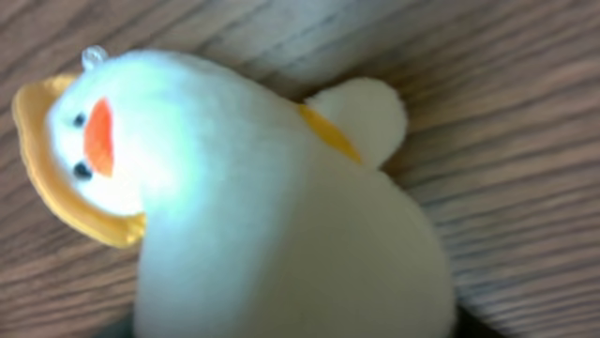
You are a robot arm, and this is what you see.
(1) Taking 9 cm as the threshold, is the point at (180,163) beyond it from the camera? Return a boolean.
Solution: False
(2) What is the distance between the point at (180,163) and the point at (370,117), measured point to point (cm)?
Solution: 5.5 cm.
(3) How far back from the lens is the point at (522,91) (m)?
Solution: 0.096 m.
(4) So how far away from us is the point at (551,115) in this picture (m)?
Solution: 0.098 m.
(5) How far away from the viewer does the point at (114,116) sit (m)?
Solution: 0.081 m.
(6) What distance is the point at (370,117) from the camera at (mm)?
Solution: 91 mm.
